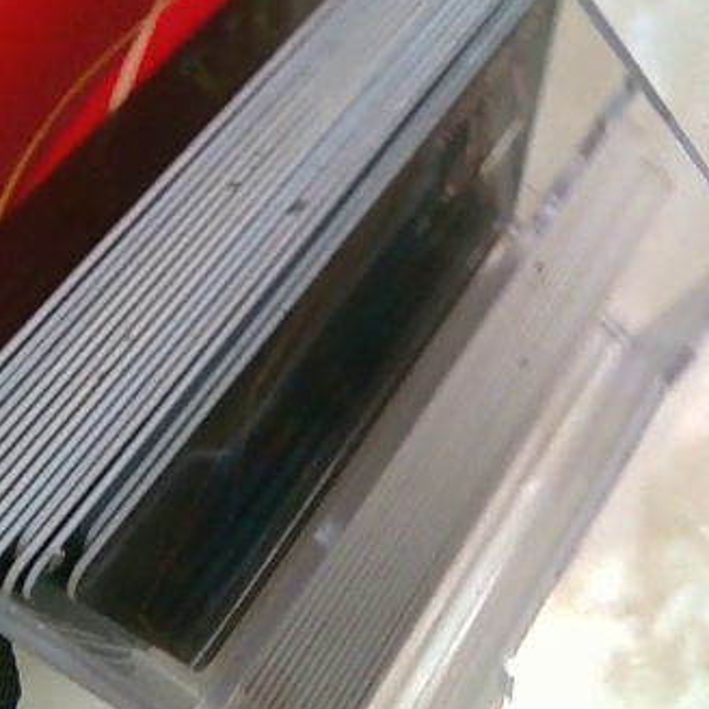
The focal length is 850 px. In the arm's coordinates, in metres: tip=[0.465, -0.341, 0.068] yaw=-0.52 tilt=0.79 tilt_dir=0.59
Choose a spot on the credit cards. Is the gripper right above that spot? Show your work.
Credit cards: at (230, 273)
Going straight down, the gripper lands at: (252, 621)
Offset right in the image ≈ -0.024 m
Offset up in the image ≈ 0.034 m
Image right, in the arm's axes = (cos(yaw), sin(yaw)) = (cos(-0.52), sin(-0.52)) = (0.868, -0.497)
Image up, in the arm's axes = (-sin(yaw), cos(yaw)) = (0.497, 0.868)
Move = offset right · image right + offset up · image up = -0.024 · (0.868, -0.497) + 0.034 · (0.497, 0.868) = (-0.004, 0.041) m
Target = tip + move = (0.465, -0.341) + (-0.004, 0.041) = (0.461, -0.300) m
Length of the move = √((-0.004)² + 0.041²) = 0.041 m
Lined up (within 0.02 m)? 0.041 ≥ 0.02, so no
